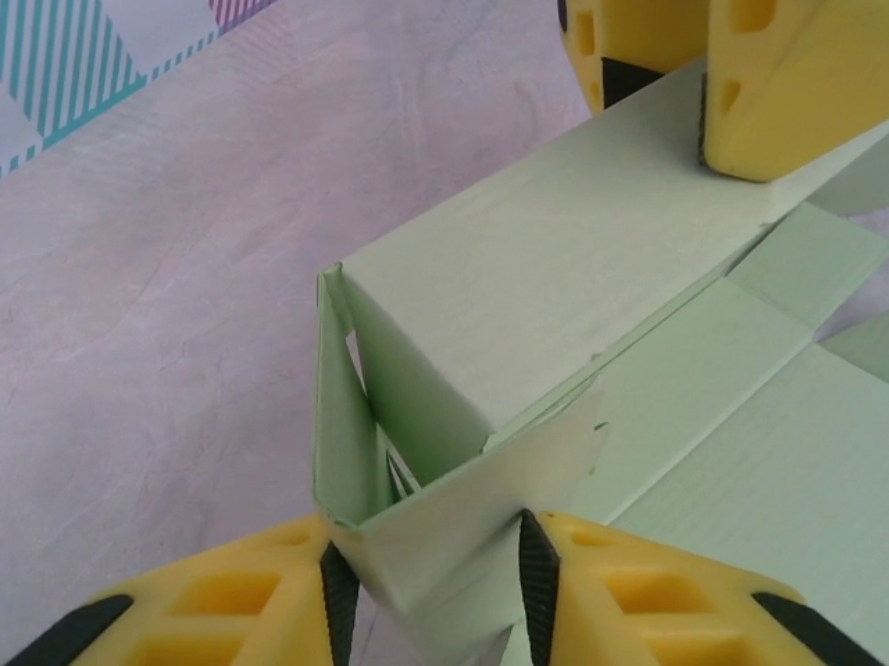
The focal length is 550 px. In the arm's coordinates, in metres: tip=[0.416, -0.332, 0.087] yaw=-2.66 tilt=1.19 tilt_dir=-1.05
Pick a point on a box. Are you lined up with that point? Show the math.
Box: pixel (584, 278)
Spot straight below the gripper: (441, 540)
Error right in the image ≈ 0.026 m
Error up in the image ≈ 0.028 m
Image right, in the arm's axes = (cos(yaw), sin(yaw)) = (cos(-2.66), sin(-2.66)) = (-0.886, -0.463)
Image up, in the arm's axes = (-sin(yaw), cos(yaw)) = (0.463, -0.886)
Move = error right × image right + error up × image up = 0.026 × (-0.886, -0.463) + 0.028 × (0.463, -0.886) = (-0.010, -0.037) m
New position = tip + move = (0.416, -0.332) + (-0.010, -0.037) = (0.406, -0.369) m
Distance to move = √((-0.010)² + (-0.037)²) = 0.038 m
Lined up (within 0.02 m)? 0.038 ≥ 0.02, so no
